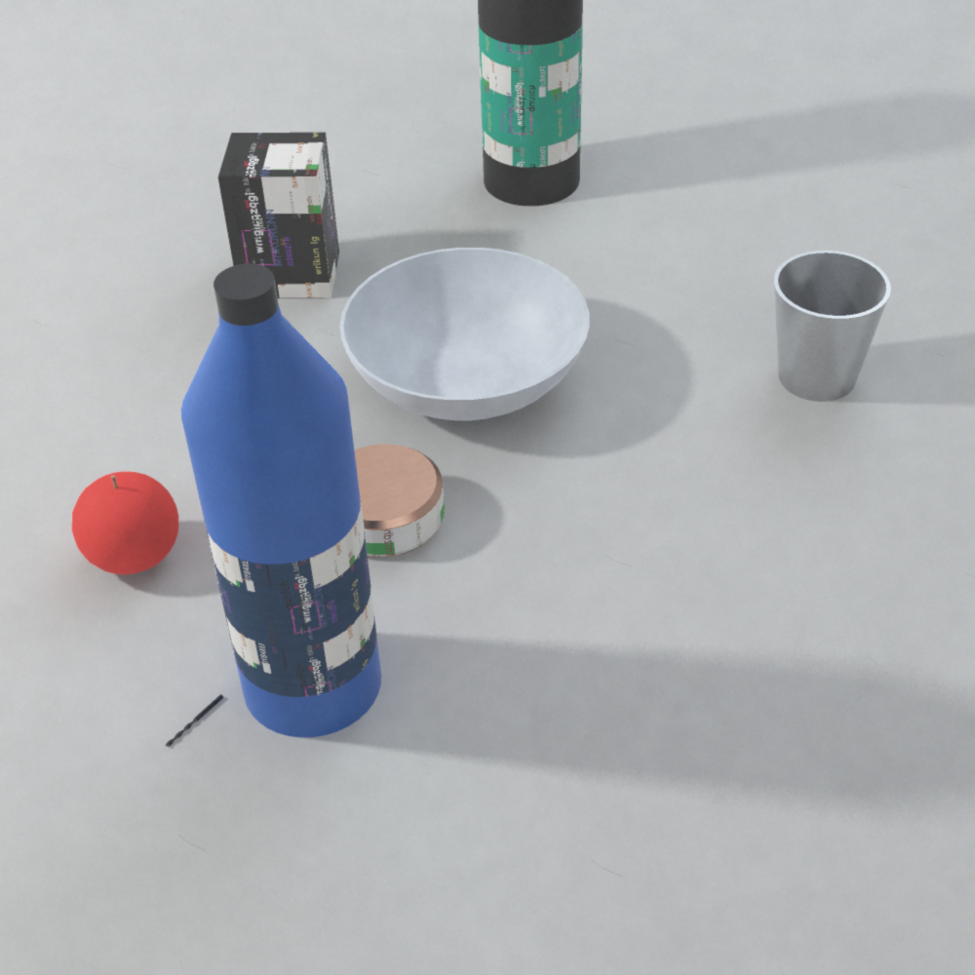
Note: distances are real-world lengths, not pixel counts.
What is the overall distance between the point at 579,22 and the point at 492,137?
0.125m

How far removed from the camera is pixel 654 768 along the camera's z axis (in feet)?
2.942

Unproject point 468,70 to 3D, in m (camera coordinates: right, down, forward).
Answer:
(-0.019, -0.423, 1.520)

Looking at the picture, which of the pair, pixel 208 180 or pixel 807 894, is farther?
pixel 208 180

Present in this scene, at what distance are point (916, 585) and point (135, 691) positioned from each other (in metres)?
0.515

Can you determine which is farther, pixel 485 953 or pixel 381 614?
pixel 381 614

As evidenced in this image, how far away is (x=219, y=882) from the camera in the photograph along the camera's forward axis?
849 mm

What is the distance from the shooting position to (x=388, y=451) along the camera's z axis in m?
1.055

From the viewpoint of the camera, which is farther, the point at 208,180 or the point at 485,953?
the point at 208,180

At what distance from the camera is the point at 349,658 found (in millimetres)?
888

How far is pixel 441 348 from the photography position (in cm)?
118.8

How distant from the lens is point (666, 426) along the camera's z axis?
1.119m

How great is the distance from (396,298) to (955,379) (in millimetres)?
438

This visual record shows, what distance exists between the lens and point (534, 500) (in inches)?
41.96

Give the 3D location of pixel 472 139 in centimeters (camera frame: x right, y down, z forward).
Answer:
(-1.4, -33.0, 142.2)

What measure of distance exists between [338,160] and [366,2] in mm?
323

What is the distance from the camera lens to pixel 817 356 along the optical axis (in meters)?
1.098
